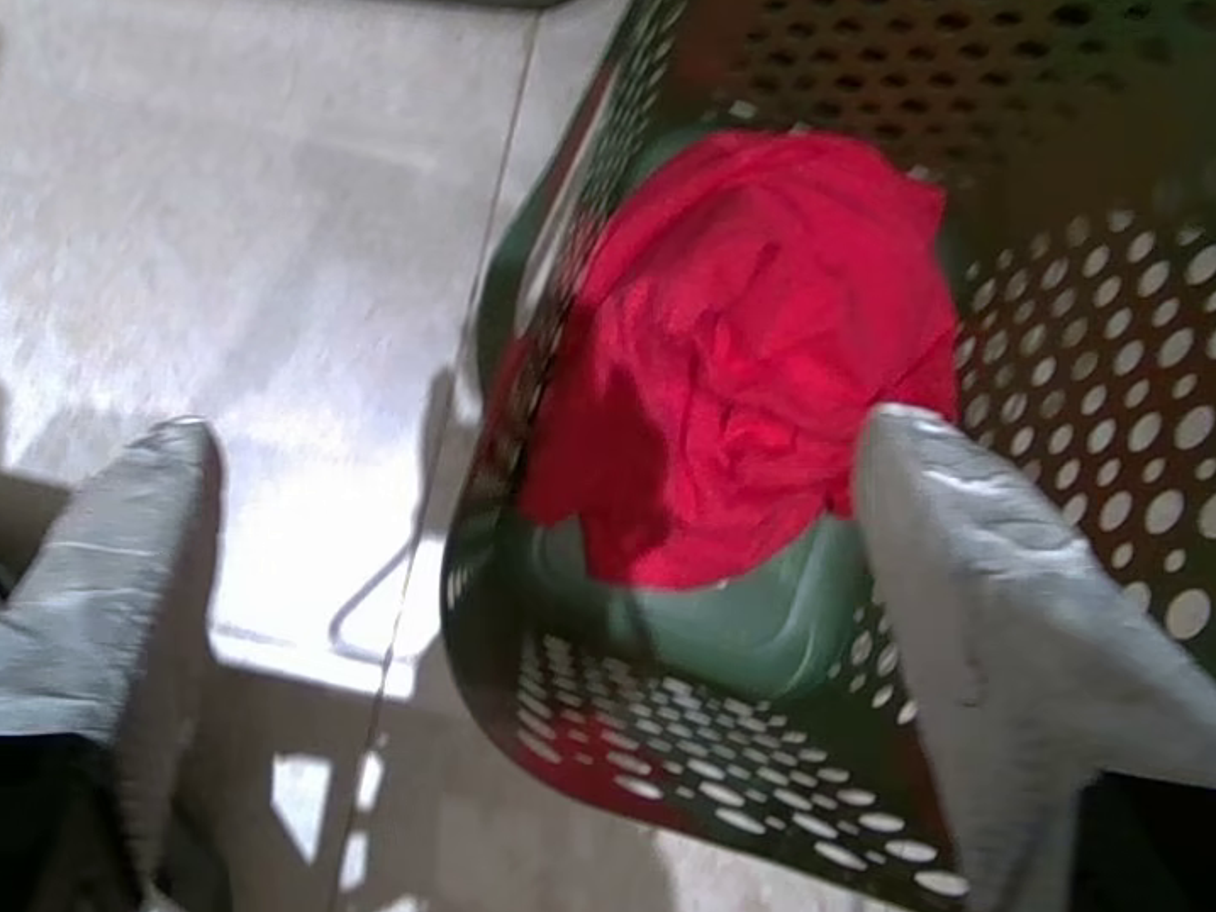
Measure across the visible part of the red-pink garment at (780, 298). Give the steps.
Physical size ≈ 27.3 cm
Endpoints: (695, 585), (830, 135)
Size in the image = √((830 - 695)² + (585 - 135)²) = 470 px
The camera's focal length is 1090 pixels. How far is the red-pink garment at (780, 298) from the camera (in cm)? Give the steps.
Distance from the camera = focal length · physical size / size in the image = 1090 · 27.3 / 470 = 63.3 cm
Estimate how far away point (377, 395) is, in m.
0.692
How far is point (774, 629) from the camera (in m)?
0.685
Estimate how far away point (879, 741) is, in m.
0.568
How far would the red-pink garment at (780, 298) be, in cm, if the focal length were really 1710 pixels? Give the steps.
Distance from the camera = focal length · physical size / size in the image = 1710 · 27.3 / 470 = 99.3 cm
